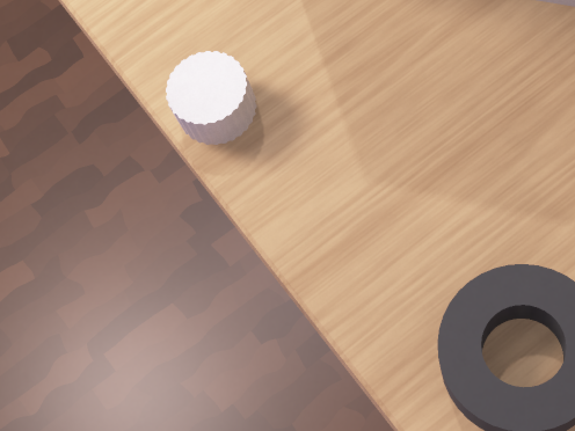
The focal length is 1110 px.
viewer distance to the spot at 510,417:
412 mm.
far object the cap seen at 211,97 vs the spot at 291,393:
The spot at 291,393.
distance from the spot at 510,417 to the cap seen at 211,97:
184 mm.
front-most of the spot at 562,419, the spot at 325,199:
The spot at 562,419.
the spot at 562,419 to the spot at 493,280 straight line:
59 mm.
